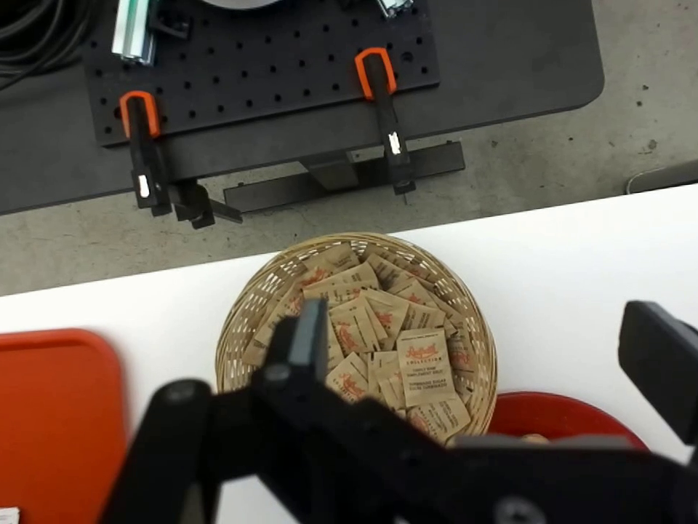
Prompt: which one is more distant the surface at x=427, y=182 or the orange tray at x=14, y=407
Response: the surface at x=427, y=182

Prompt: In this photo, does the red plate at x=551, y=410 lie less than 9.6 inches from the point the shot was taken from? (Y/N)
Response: N

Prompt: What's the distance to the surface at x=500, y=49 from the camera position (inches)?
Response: 18.2 inches

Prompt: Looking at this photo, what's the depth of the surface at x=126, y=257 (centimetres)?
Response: 141.0 centimetres

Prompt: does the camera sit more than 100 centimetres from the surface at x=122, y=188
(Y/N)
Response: N

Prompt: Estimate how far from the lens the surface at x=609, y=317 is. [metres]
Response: 0.475 metres

